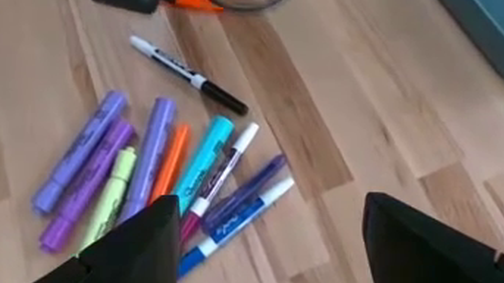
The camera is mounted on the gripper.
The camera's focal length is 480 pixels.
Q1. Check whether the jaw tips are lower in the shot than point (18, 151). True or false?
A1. True.

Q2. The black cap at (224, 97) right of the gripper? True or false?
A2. False.

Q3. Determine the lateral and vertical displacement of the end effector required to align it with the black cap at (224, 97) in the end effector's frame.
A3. Left: 0.7 inches, then down: 2.4 inches.

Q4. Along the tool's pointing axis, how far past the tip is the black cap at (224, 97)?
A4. 11.9 inches.

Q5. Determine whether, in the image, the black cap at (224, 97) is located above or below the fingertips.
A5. Above.

